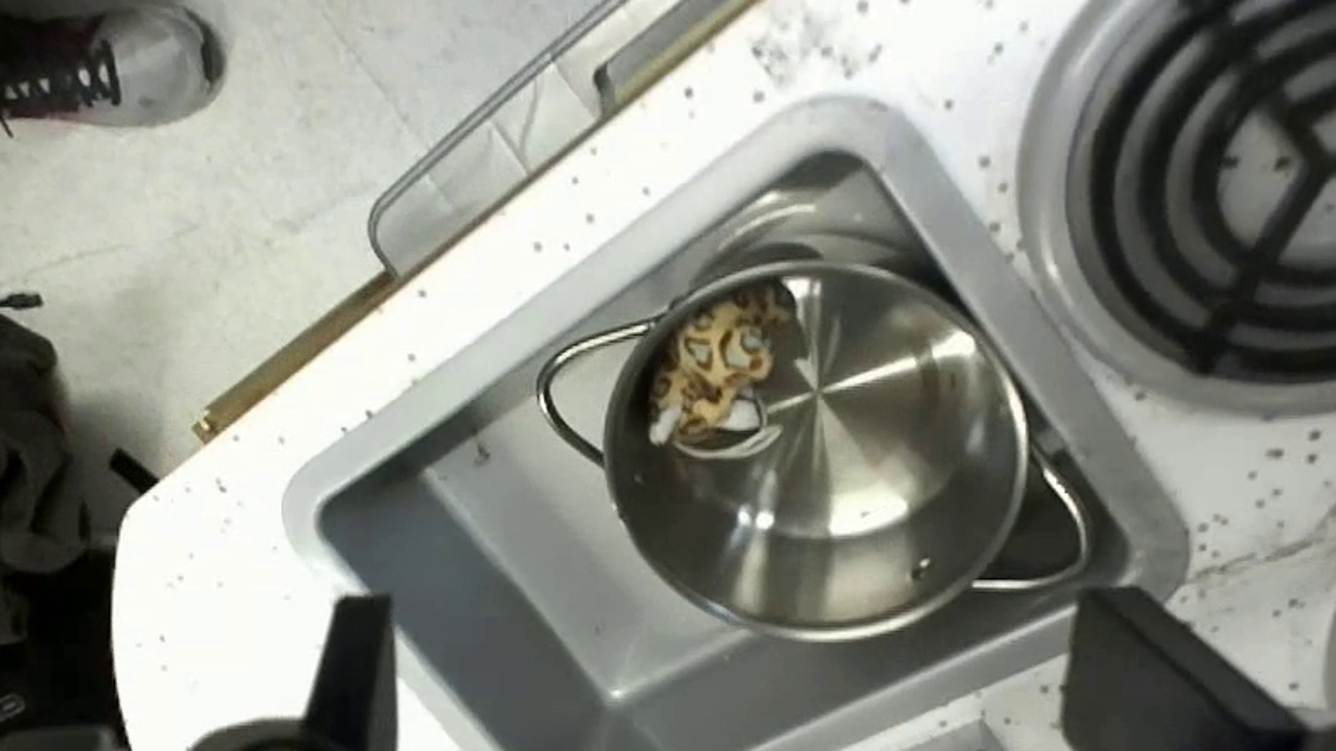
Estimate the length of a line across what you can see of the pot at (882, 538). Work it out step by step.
Real size ≈ 13.3 cm
Opposite edges: (605, 439), (1028, 461)
Size in the image = √((1028 - 605)² + (461 - 439)²) = 424 px
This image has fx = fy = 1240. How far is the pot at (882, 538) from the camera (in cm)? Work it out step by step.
Depth = focal length × real size / size in the image = 1240 × 13.3 / 424 = 38.9 cm
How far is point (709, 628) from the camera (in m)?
0.507
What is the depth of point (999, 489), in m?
0.390
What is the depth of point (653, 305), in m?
0.402
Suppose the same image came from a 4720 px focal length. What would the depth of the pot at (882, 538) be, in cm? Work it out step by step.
Depth = focal length × real size / size in the image = 4720 × 13.3 / 424 = 148.1 cm
